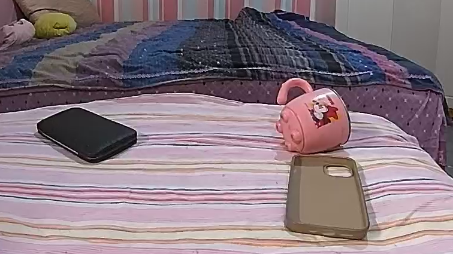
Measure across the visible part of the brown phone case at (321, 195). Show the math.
Actual size ≈ 7.8 cm
Endpoints: (287, 192), (364, 199)
Apparent size = √((364 - 287)² + (199 - 192)²) = 77 px
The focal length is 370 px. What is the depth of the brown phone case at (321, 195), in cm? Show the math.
Depth = focal length · actual size / apparent size = 370 · 7.8 / 77 = 37.5 cm
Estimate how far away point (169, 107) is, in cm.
55.7
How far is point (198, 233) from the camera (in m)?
0.306
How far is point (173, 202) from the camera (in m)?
0.354
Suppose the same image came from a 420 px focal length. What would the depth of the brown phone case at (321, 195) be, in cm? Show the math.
Depth = focal length · actual size / apparent size = 420 · 7.8 / 77 = 42.5 cm
